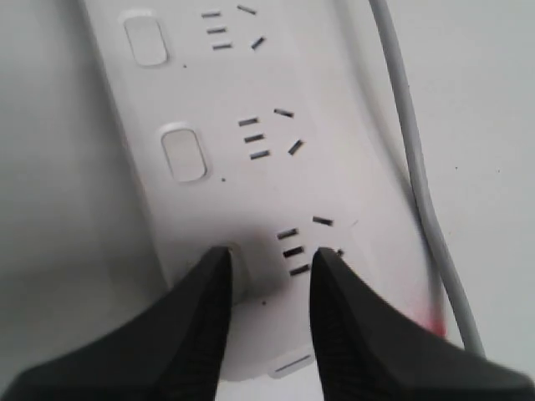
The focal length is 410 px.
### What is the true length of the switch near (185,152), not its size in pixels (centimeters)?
1.9 centimetres

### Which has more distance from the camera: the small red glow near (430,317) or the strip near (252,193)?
the small red glow

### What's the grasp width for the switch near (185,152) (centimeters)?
1.2 centimetres

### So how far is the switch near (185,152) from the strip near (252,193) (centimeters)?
2.6 centimetres

